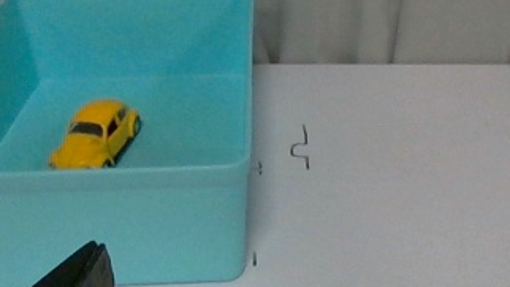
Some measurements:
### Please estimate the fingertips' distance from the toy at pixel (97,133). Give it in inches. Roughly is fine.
Approx. 17 inches.

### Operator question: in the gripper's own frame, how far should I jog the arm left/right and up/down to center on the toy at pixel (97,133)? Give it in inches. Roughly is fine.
Left 7 inches; down 8 inches.

